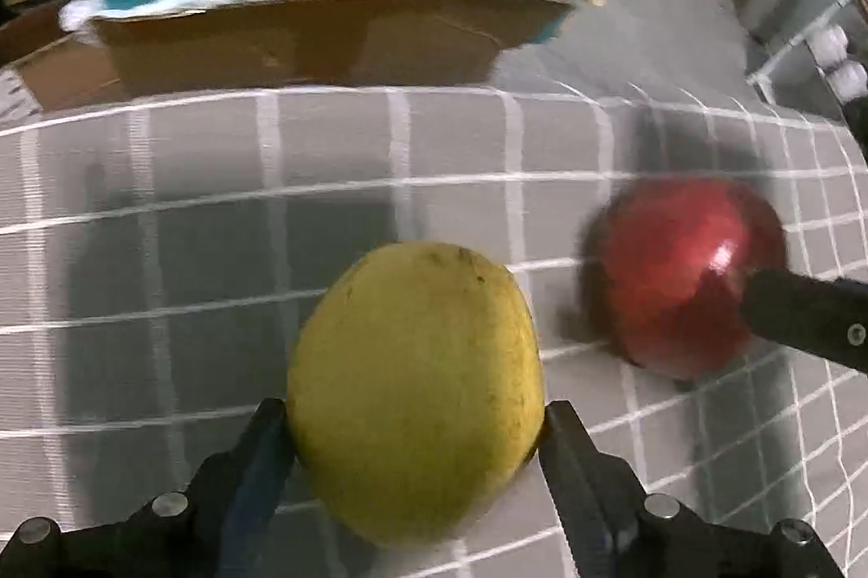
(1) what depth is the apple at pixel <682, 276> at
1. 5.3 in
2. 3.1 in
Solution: 1. 5.3 in
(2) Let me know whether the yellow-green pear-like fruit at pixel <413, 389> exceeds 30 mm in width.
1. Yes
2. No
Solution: 1. Yes
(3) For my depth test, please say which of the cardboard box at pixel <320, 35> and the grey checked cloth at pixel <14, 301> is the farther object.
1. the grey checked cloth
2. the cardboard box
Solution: 2. the cardboard box
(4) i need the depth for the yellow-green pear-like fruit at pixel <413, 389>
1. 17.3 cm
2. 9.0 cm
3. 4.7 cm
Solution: 2. 9.0 cm
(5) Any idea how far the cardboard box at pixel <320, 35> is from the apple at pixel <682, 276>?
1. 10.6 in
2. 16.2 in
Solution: 1. 10.6 in
